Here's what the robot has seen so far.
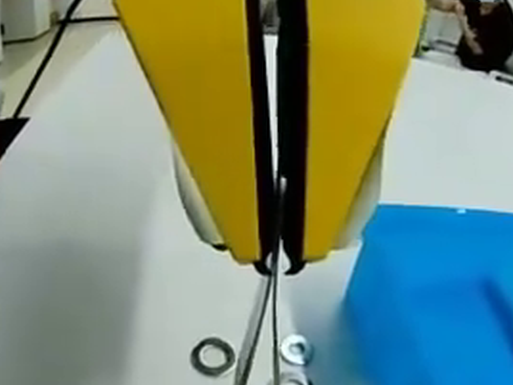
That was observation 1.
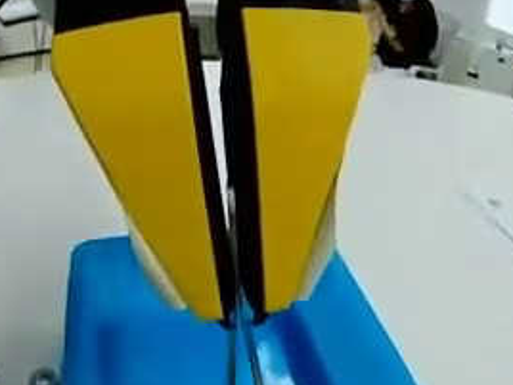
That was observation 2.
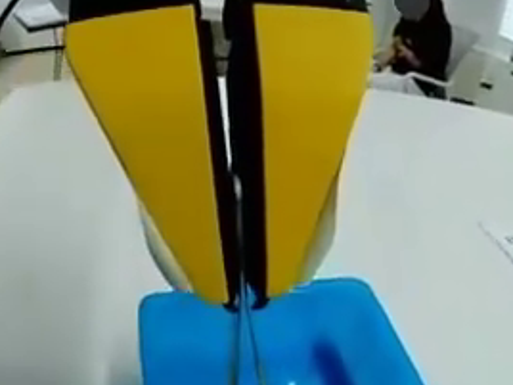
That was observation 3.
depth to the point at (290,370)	21.3 centimeters.
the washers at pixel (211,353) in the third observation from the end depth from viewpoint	16.4 centimeters.
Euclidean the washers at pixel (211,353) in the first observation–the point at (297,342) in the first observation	4.0 centimeters.
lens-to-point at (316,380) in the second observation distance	17.6 centimeters.
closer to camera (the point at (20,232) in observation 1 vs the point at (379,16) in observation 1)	The point at (379,16) in observation 1.
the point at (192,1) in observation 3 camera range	5.9 centimeters.
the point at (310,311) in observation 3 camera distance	21.4 centimeters.
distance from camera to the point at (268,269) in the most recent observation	6.1 centimeters.
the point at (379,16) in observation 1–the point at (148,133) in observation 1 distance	29.0 centimeters.
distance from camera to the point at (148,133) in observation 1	32.6 centimeters.
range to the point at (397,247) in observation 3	33.3 centimeters.
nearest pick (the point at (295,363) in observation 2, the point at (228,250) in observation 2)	The point at (228,250) in observation 2.
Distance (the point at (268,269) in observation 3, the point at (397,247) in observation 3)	29.9 centimeters.
